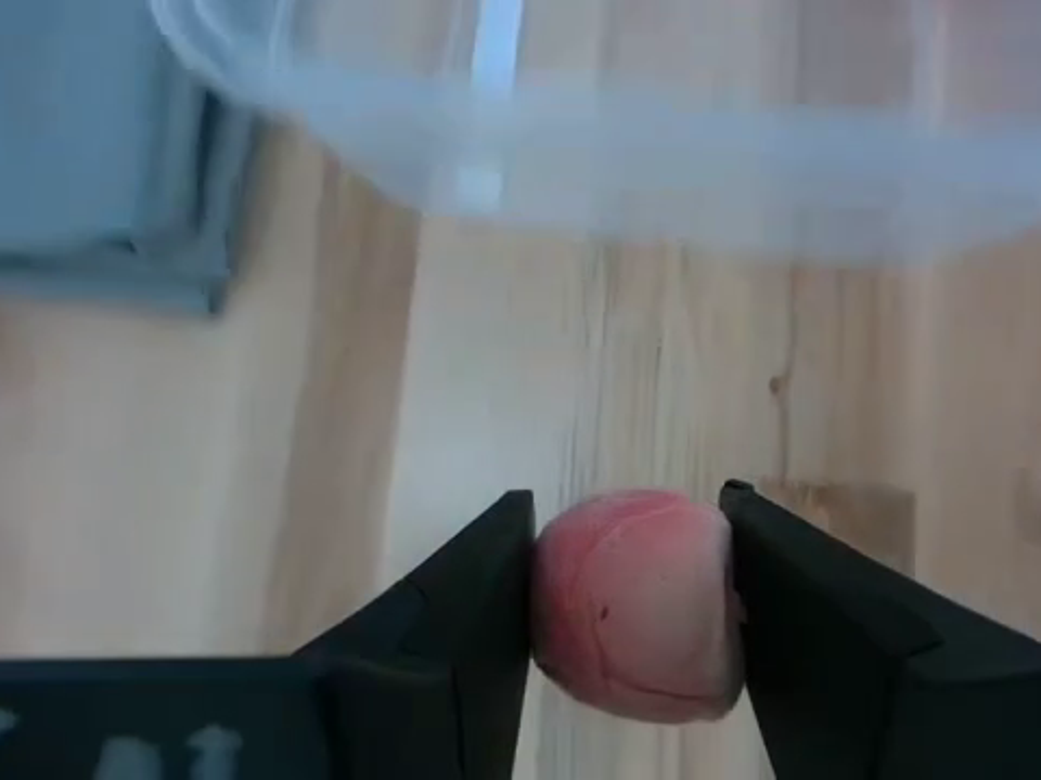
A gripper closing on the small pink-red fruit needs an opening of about 2.6 cm.
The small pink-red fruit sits 8.5 cm from the camera.
